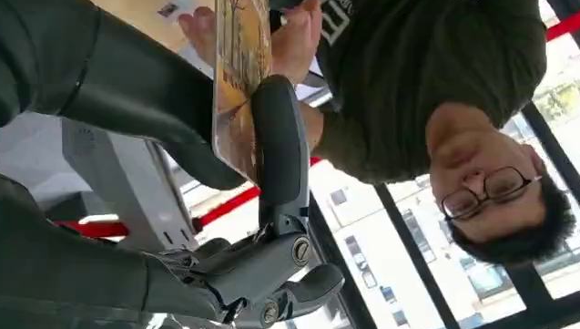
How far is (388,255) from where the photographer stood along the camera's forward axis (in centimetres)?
361.2

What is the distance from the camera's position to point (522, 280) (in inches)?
121.46

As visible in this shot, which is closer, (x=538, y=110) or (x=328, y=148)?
(x=328, y=148)

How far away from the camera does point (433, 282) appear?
3468 mm

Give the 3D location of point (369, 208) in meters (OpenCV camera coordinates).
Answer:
(0.738, 0.412, 3.723)

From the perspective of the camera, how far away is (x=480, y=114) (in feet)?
2.519

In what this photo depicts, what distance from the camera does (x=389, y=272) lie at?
358.7 centimetres

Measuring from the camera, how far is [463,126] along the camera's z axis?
74.3cm

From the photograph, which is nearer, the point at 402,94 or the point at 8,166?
the point at 402,94

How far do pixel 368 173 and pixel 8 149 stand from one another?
215.0 centimetres

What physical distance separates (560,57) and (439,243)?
5.664 feet

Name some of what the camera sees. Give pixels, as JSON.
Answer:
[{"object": "card", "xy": [237, 54]}]

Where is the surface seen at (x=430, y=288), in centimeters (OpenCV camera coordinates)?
(122.7, 109.0, 347.5)

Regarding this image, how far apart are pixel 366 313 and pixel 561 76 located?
97.14 inches

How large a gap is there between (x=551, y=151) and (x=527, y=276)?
97.0 centimetres

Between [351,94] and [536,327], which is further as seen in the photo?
[536,327]

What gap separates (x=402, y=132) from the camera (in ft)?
2.707

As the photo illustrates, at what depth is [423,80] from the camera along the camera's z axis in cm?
79.5
